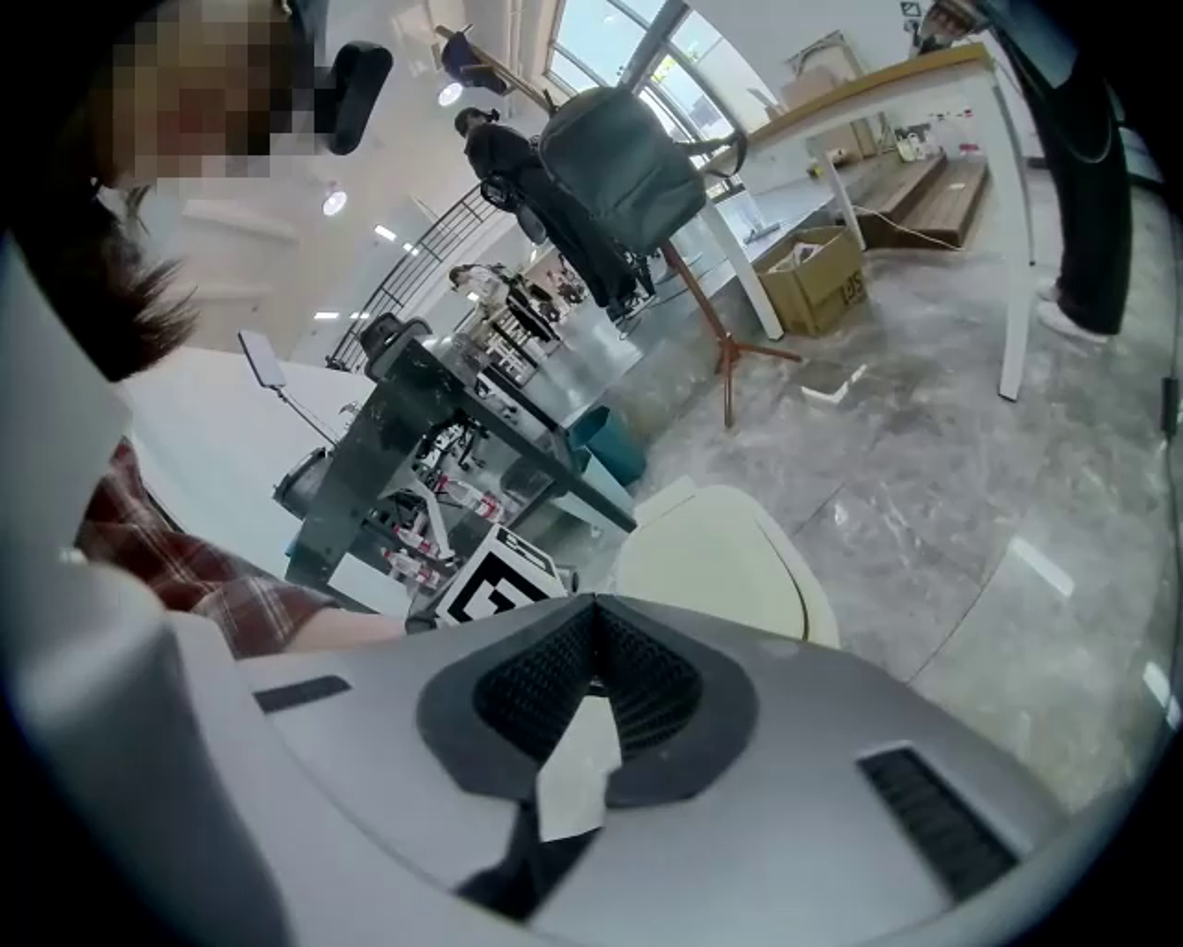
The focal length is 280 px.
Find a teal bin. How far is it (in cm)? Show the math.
Position in the image: (625, 461)
Opposite edges: (580, 419), (638, 476)
Apparent span = √((638 − 580)² + (476 − 419)²) = 81 px
Actual span ≈ 34.1 cm
Distance from the camera = focal length × actual span / apparent span = 280 × 34.1 / 81 = 117.9 cm
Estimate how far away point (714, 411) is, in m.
1.09
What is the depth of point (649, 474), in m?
1.13
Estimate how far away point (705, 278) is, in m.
1.26
